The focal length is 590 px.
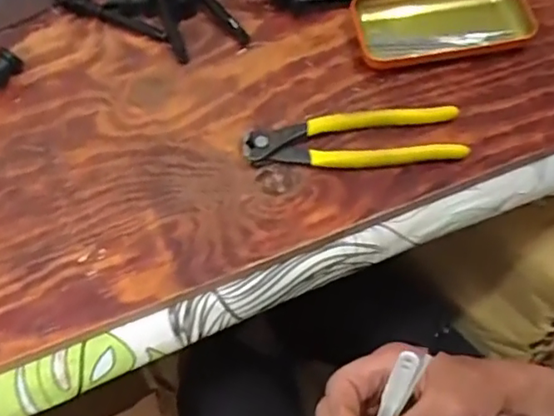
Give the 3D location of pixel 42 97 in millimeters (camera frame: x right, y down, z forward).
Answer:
(-204, -96, 513)

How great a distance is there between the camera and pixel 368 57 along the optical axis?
1.645 feet

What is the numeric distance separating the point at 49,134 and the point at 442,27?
1.147 feet

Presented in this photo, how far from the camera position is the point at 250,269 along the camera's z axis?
0.416 metres

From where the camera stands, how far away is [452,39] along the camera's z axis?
0.507 meters

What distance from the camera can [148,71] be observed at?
0.509 metres

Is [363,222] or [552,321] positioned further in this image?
[552,321]

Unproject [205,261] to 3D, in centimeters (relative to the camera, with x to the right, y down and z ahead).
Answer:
(-5.2, 3.8, 42.3)

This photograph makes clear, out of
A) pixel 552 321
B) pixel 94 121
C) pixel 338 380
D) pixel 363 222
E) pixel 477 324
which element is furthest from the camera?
pixel 477 324

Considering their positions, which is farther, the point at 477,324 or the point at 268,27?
the point at 477,324

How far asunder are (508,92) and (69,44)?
0.390m

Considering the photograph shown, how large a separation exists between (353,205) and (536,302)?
320mm

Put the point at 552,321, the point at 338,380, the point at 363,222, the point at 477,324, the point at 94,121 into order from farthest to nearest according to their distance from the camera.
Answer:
1. the point at 477,324
2. the point at 552,321
3. the point at 94,121
4. the point at 363,222
5. the point at 338,380

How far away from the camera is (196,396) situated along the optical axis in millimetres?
681

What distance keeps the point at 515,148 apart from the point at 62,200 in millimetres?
351

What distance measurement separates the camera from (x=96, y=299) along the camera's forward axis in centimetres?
41.3

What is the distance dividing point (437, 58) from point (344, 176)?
0.137 meters

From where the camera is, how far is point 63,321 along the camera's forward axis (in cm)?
40.4

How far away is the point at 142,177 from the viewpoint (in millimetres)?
459

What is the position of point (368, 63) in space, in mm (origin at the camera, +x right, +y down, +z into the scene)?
(78, -122, 499)

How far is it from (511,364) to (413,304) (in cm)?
34.6

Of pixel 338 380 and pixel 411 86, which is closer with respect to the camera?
pixel 338 380

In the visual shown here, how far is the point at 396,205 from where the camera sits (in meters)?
0.434
